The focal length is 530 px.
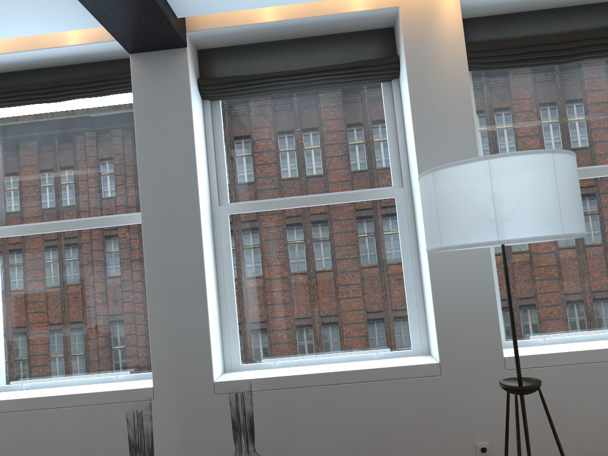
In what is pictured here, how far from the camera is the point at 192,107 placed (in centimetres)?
352

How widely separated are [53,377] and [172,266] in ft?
4.19

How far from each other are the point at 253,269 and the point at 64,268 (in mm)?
1384

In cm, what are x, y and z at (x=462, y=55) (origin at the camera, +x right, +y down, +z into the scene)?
(103, -112, 343)

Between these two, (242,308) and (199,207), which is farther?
(242,308)

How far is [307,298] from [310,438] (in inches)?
36.1

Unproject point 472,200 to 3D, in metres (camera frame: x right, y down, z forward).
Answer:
(0.70, -0.11, 2.19)

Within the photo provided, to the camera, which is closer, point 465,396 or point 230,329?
point 465,396

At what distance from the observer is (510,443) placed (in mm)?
3234

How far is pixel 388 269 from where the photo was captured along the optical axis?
3.69 meters

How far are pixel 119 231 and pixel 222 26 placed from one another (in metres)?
1.62

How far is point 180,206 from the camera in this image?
3.46m

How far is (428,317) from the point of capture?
11.6ft

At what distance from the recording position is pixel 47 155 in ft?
12.9

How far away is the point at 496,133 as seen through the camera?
3.75 meters

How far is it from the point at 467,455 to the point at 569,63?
9.11 ft

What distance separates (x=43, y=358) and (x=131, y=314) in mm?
710

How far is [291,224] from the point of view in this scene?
3.75 meters

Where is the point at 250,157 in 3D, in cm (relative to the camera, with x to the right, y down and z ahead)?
(-39, -52, 384)

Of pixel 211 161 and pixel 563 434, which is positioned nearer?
pixel 563 434

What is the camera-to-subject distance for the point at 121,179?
12.7ft
